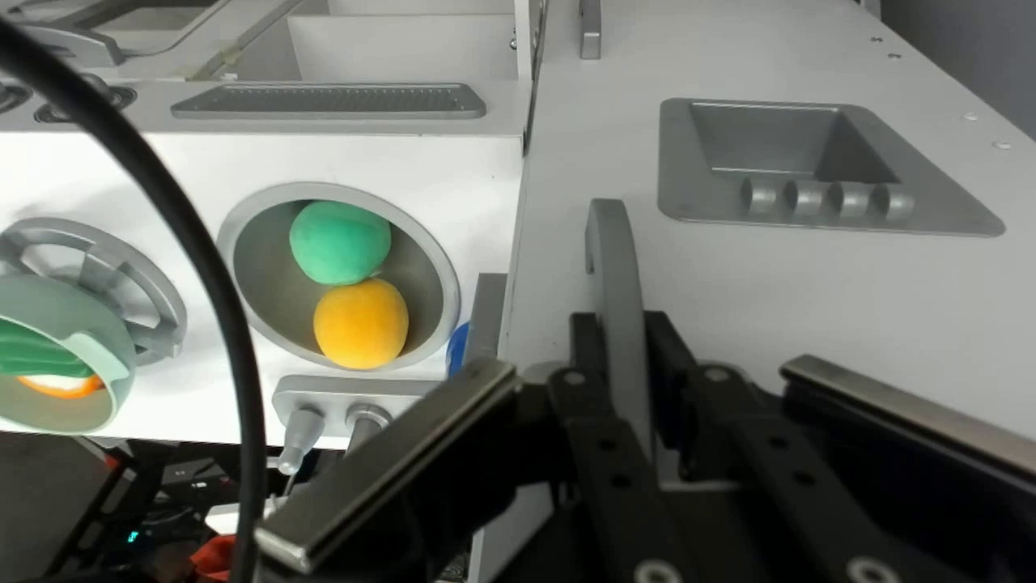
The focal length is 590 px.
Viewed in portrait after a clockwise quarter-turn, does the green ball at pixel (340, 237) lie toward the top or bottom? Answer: top
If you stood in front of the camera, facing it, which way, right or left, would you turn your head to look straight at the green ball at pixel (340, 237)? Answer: right
